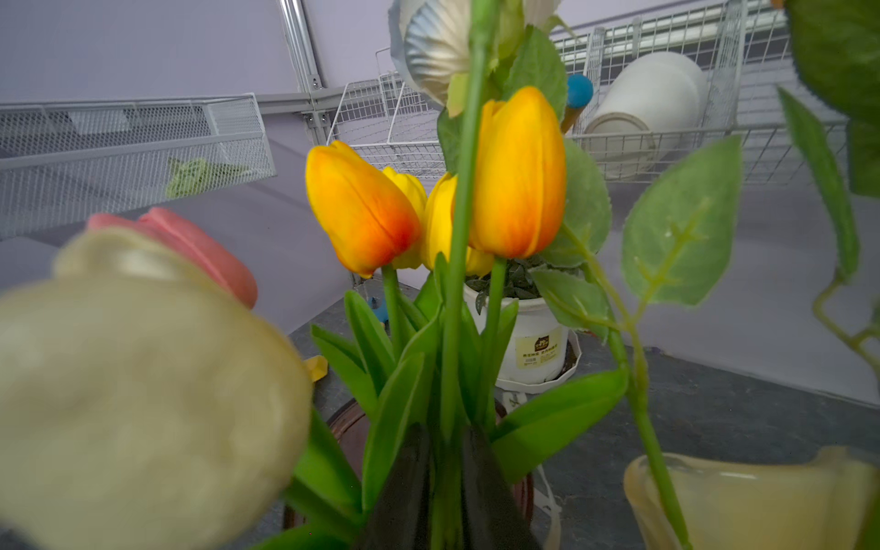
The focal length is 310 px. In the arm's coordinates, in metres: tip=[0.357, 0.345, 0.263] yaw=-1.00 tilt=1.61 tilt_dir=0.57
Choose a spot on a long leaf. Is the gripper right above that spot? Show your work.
Long leaf: at (545, 425)
Going straight down, the gripper lands at: (444, 443)
Gap right in the image ≈ 0.033 m
Gap up in the image ≈ 0.009 m
Image right, in the arm's axes = (cos(yaw), sin(yaw)) = (cos(-1.00), sin(-1.00)) = (0.540, -0.841)
Image up, in the arm's axes = (-sin(yaw), cos(yaw)) = (0.841, 0.540)
Move = gap right × image right + gap up × image up = 0.033 × (0.540, -0.841) + 0.009 × (0.841, 0.540) = (0.025, -0.023) m
New position = tip + move = (0.357, 0.345) + (0.025, -0.023) = (0.382, 0.322) m
Distance to move = √(0.025² + (-0.023)²) = 0.034 m
Lined up (within 0.02 m)? 0.034 ≥ 0.02, so no
